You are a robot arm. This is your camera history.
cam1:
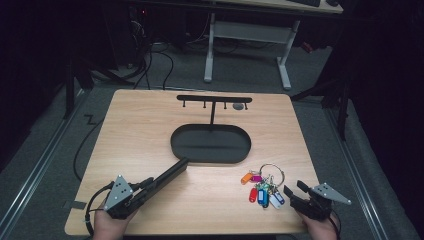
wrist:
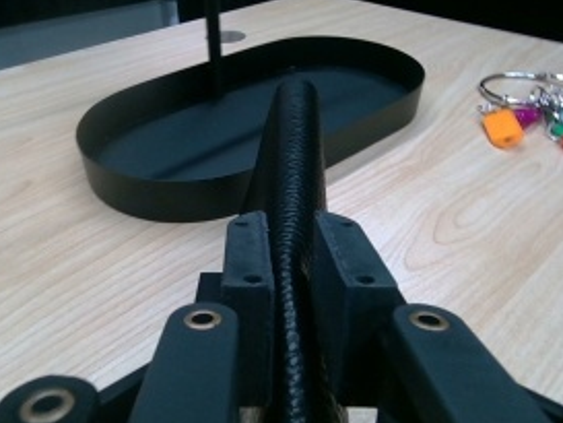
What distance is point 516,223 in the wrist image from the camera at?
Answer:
10.8 inches
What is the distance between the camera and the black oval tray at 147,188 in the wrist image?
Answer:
9.9 inches
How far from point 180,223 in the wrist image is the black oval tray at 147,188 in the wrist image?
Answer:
1.2 inches
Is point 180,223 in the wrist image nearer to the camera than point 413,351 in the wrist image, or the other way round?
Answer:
Point 413,351 in the wrist image
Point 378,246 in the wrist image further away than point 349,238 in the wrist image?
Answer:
Yes
